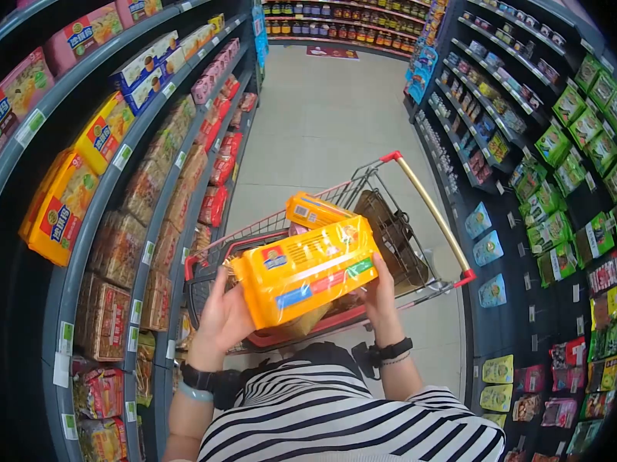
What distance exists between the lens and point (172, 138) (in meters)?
0.747

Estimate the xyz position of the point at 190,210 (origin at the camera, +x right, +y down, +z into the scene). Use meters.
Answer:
(-0.542, -0.095, 0.998)

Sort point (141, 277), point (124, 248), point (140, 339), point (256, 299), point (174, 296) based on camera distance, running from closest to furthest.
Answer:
point (256, 299)
point (124, 248)
point (141, 277)
point (140, 339)
point (174, 296)

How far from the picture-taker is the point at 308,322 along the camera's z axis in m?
0.547

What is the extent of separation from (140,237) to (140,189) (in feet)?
0.507

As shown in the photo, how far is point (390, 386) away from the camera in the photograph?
34.8cm

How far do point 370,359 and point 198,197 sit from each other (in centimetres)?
100.8

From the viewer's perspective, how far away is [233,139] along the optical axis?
1463 mm

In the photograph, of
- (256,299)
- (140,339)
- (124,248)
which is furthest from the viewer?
(140,339)

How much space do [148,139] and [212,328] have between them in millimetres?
898

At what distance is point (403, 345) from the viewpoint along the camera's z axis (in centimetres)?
36.0

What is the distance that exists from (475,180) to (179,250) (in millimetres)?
1711

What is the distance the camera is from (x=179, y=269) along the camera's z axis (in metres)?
0.888

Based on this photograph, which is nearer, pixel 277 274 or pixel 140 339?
pixel 277 274

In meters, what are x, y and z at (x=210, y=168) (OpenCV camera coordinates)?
(-0.505, -0.322, 1.123)

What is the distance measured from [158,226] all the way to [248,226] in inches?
12.95

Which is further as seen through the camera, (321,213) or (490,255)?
(490,255)

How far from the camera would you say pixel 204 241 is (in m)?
1.141

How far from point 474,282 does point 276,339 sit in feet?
4.327

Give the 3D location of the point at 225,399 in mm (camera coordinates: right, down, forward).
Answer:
(-117, 247, 266)

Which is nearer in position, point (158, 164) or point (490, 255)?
point (158, 164)

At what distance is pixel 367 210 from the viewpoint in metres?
0.780

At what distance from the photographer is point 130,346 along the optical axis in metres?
0.502
